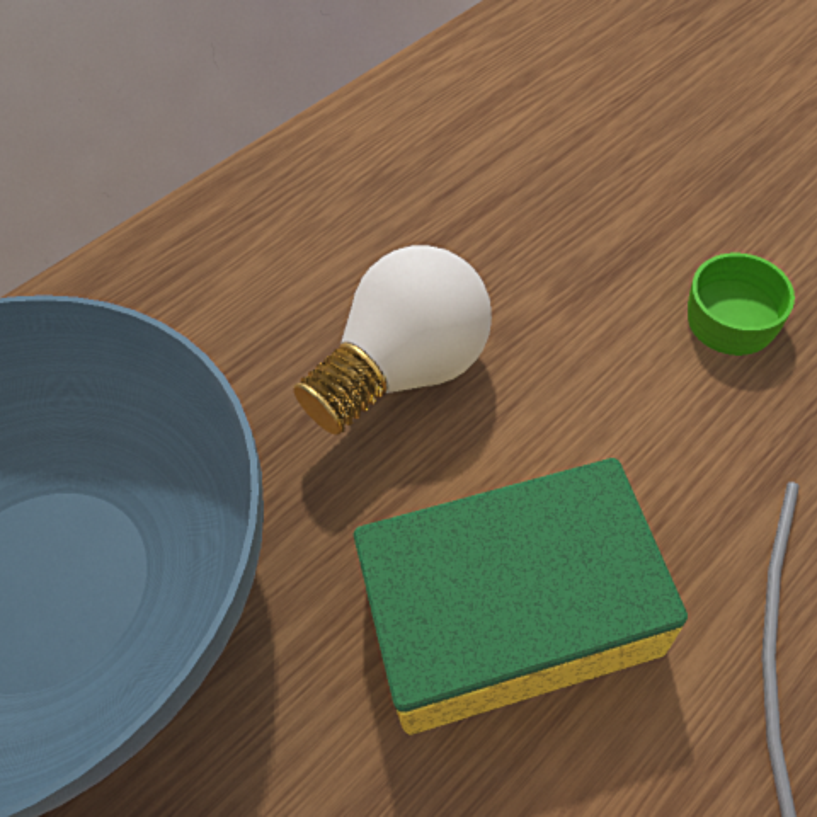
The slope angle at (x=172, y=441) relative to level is 35 degrees.
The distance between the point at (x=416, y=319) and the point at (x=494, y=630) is 11.7 centimetres.
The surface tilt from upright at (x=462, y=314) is 40 degrees.
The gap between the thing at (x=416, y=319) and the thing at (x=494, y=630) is 4.5 centimetres.
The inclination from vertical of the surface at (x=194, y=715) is 90 degrees.
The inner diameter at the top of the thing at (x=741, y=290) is 3.9 centimetres.
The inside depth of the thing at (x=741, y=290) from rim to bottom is 1.5 centimetres.
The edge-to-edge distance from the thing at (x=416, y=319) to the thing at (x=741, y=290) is 8.7 centimetres.
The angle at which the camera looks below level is 57 degrees.
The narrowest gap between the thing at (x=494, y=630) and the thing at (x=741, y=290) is 8.9 centimetres.
